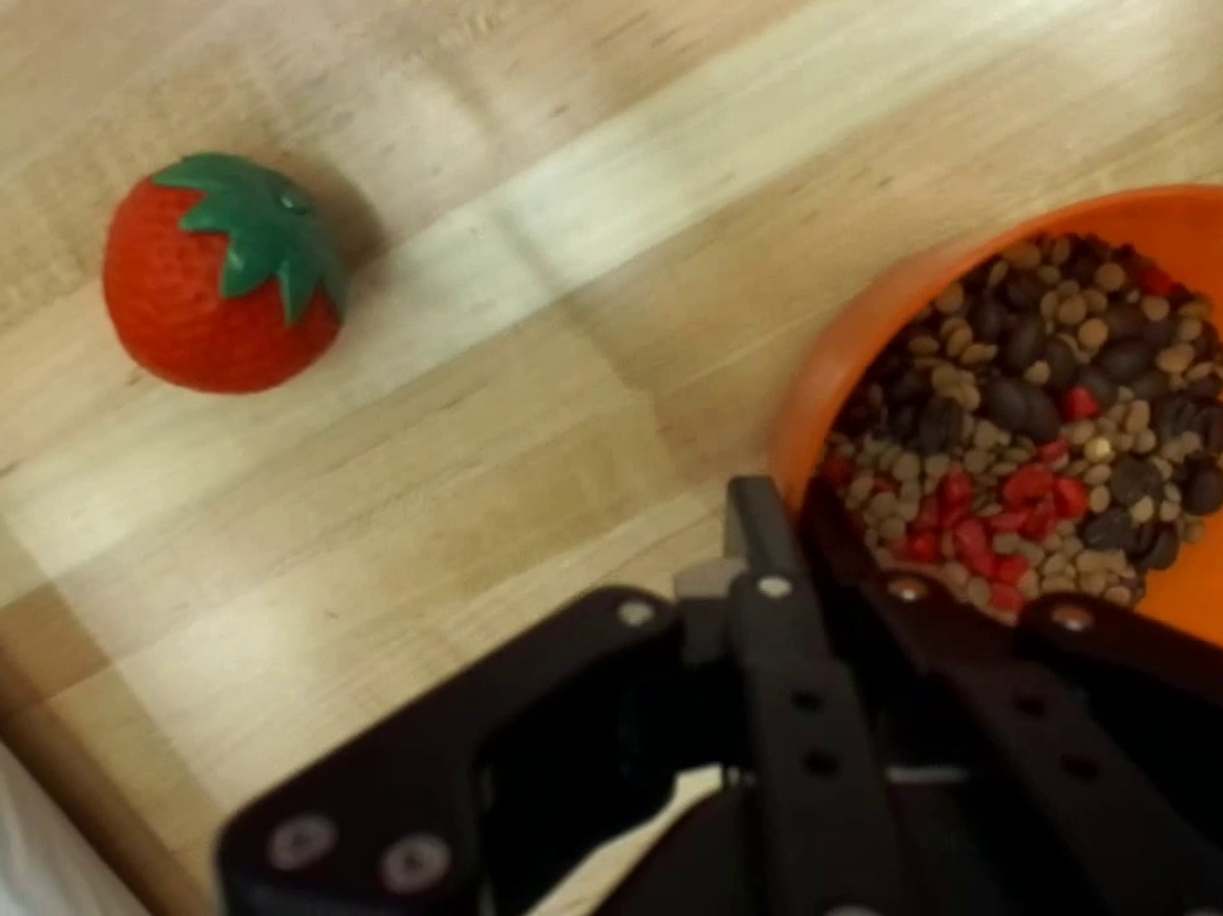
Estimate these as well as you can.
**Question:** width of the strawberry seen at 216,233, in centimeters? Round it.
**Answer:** 4

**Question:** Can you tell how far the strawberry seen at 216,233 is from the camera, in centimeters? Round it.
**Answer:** 17

